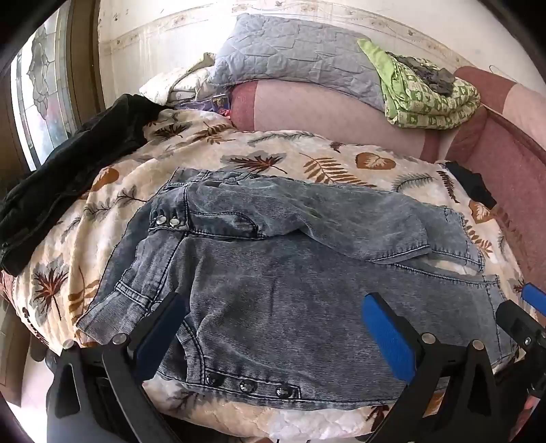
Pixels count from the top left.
Of the two, pixel (x=435, y=158) and pixel (x=168, y=179), the farther is pixel (x=435, y=158).
Out of pixel (x=396, y=105) and pixel (x=150, y=165), the one further from the camera is pixel (x=396, y=105).
When pixel (x=196, y=217) and pixel (x=240, y=129) are compared by distance to the camera, the closer is pixel (x=196, y=217).
The depth at pixel (x=287, y=132) is 24 inches.
Straight-line distance, pixel (x=287, y=132) to pixel (x=150, y=165): 17 inches.
